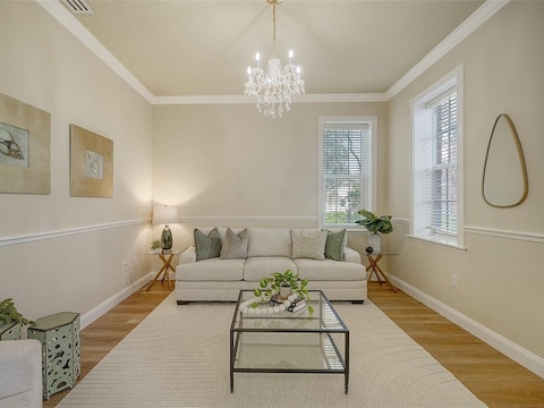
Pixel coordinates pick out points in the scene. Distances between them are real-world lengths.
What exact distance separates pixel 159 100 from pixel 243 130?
143 cm

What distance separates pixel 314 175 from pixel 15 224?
12.3 ft

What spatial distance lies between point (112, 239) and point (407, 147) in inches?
158

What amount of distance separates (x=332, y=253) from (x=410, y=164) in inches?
61.8

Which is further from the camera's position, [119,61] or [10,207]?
[119,61]

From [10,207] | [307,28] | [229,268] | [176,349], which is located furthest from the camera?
[229,268]

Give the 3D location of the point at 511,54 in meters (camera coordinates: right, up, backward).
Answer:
(1.87, 1.18, -2.39)

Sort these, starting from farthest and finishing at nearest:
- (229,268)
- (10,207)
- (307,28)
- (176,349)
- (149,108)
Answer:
(149,108)
(229,268)
(307,28)
(176,349)
(10,207)

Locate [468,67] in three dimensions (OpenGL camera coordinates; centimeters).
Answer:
(187, 131, -287)

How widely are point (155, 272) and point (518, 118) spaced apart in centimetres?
460

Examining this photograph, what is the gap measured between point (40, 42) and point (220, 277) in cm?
278

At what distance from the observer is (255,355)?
2001 mm

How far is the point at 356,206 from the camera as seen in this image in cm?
476

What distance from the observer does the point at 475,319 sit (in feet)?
9.07

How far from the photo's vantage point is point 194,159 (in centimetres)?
440

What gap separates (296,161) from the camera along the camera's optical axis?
4.53 m

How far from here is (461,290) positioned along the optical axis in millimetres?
2947

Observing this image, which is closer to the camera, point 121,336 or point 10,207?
point 10,207

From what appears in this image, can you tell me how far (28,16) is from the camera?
6.47 ft

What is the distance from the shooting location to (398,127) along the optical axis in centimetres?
429

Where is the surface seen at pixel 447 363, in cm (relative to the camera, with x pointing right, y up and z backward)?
(132, -122, -228)

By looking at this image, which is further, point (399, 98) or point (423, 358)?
point (399, 98)

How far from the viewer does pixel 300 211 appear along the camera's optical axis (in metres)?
4.55
